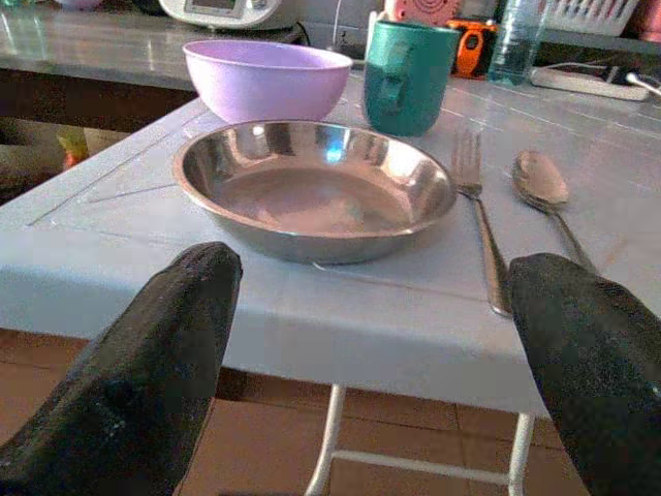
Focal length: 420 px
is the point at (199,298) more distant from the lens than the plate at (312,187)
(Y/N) N
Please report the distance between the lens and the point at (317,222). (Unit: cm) approximately 23.8 cm
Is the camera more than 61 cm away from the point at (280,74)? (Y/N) N
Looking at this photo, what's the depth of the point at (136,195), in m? approximately 0.236 m
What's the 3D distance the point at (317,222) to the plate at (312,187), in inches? approximately 1.6 in
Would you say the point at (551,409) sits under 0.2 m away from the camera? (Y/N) Y
